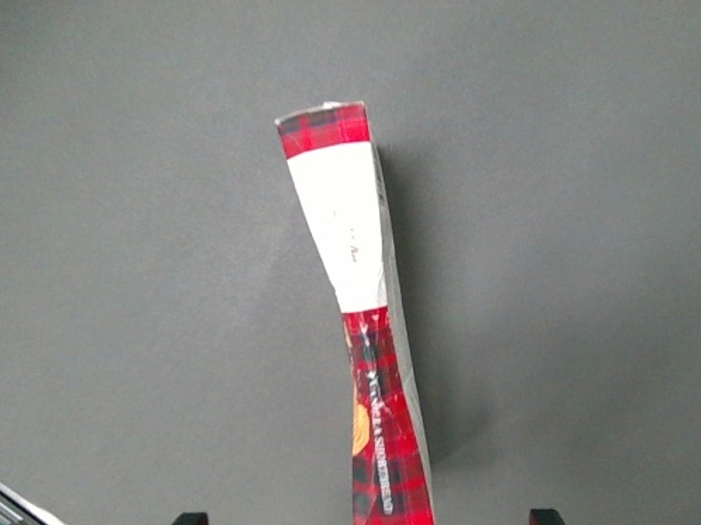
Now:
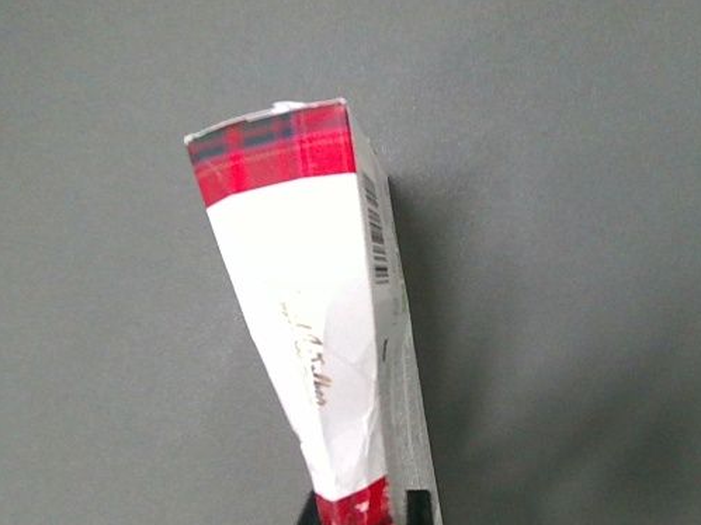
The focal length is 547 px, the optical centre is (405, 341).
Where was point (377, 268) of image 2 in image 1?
[380, 196]
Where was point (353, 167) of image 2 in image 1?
[368, 139]
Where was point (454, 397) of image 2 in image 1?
[422, 296]
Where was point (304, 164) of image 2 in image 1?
[342, 136]
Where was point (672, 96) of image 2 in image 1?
[561, 95]
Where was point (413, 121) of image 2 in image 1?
[394, 109]
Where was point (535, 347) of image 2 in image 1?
[475, 261]
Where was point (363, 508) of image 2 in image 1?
[375, 318]
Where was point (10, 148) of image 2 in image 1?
[109, 123]
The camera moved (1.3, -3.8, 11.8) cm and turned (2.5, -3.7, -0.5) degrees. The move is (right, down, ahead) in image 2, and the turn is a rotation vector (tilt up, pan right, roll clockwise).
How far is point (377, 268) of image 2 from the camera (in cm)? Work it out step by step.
Match in image 1: (380, 196)
Lens distortion: small
Without the rotation = (380, 196) rotated by (-2.5, 3.7, 0.5) degrees = (417, 221)
Shift in y = 221 - 268 = -47 px
Pixels from centre = 221 - 341 = -120 px
Depth = (focal length * move down - pixels from centre * move ahead) / shift = (547 * (-3.8) - (-120) * 11.8) / (-47) = (-2078.6 - (-1416)) / (-47) = -662.6 / (-47) = 14.1 cm
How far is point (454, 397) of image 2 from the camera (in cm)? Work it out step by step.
Match in image 1: (422, 296)
Lens distortion: small
Without the rotation = (422, 296) rotated by (-2.5, 3.7, 0.5) degrees = (458, 320)
Shift in y = 320 - 397 = -77 px
Pixels from centre = 320 - 341 = -21 px
Depth = (focal length * move down - pixels from centre * move ahead) / shift = (547 * (-3.8) - (-21) * 11.8) / (-77) = (-2078.6 - (-247.8)) / (-77) = -1830.8 / (-77) = 23.8 cm
